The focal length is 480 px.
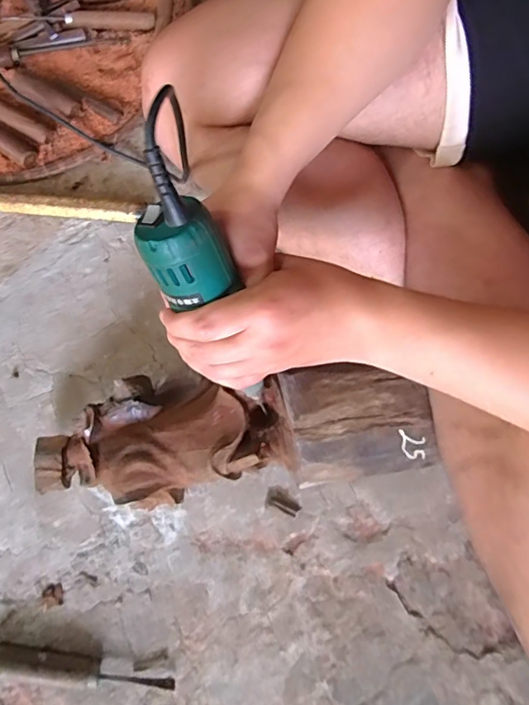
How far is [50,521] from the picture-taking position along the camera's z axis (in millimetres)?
505

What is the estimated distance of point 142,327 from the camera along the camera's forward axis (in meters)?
0.527

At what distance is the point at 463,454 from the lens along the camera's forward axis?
392 millimetres

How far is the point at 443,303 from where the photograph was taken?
32.3 centimetres

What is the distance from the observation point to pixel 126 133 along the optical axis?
53.7 cm

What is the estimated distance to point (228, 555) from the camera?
527 millimetres

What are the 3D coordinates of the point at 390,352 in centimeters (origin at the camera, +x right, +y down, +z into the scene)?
(7.5, -0.6, 33.3)

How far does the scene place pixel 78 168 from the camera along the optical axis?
1.756 ft

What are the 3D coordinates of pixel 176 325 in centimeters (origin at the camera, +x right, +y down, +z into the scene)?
(-6.0, -2.0, 31.2)

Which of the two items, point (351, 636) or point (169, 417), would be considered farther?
point (351, 636)

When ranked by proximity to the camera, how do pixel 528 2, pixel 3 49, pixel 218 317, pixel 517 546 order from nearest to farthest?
1. pixel 218 317
2. pixel 517 546
3. pixel 528 2
4. pixel 3 49

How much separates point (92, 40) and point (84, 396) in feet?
1.513

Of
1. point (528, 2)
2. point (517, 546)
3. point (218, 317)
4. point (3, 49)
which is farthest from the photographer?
point (3, 49)

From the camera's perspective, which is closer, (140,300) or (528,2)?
(528,2)

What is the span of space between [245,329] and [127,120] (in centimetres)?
38.9

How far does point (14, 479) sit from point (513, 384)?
453mm

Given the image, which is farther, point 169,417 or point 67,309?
point 67,309

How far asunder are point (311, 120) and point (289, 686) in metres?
0.495

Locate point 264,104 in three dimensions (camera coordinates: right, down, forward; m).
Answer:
(0.001, -0.191, 0.339)

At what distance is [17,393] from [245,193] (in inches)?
13.62

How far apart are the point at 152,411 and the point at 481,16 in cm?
46.5

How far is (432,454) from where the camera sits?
43.8 centimetres

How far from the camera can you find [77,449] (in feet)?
1.508
